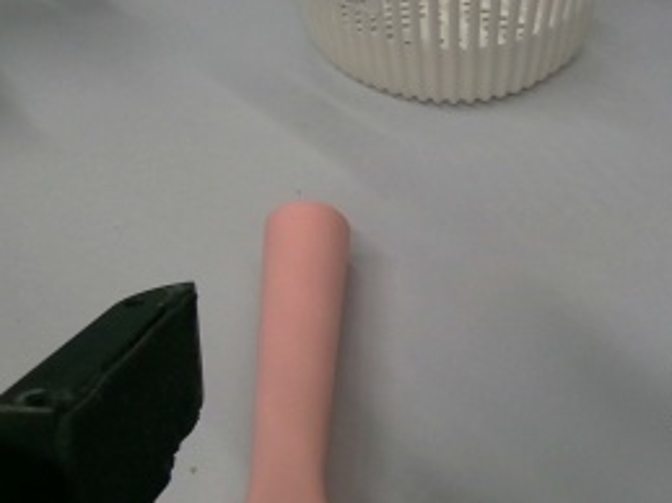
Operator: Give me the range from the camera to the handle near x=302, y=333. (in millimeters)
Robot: Roughly 167 millimeters.
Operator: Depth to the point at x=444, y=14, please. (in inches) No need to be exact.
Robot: Roughly 9 inches.
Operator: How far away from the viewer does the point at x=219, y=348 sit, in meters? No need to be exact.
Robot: Roughly 0.20 meters.
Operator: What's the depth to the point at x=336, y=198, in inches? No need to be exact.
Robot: Roughly 9 inches.
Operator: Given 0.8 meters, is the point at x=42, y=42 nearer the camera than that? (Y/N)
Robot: Y.
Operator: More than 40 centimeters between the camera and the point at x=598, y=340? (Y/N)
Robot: N.
